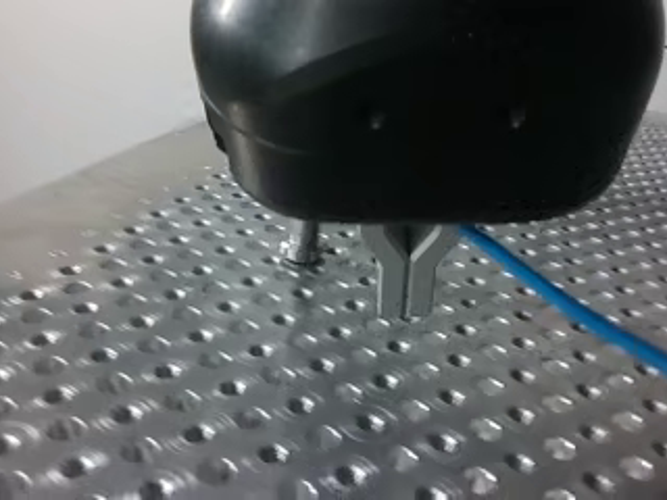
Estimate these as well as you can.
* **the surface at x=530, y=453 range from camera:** 16 cm
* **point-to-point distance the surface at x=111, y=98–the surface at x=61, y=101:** 12 cm
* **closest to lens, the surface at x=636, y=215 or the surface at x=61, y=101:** The surface at x=636, y=215
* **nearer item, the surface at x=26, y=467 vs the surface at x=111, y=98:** The surface at x=26, y=467
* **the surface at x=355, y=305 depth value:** 23 cm
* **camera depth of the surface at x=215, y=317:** 21 cm
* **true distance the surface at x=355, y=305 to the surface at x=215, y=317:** 5 cm
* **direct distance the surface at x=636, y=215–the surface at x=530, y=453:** 23 cm
